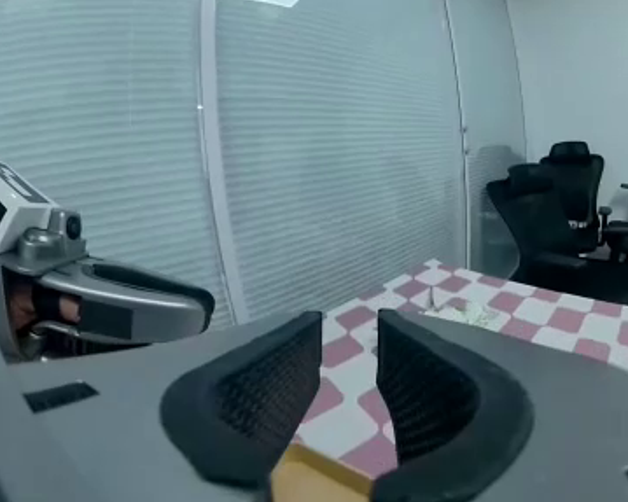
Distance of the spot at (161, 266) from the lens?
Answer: The camera is separated from the spot at (161, 266) by 570 mm.
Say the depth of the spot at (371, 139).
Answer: The spot at (371, 139) has a depth from the camera of 764 mm.
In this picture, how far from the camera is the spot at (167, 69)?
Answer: In camera coordinates, the spot at (167, 69) has a depth of 448 mm.
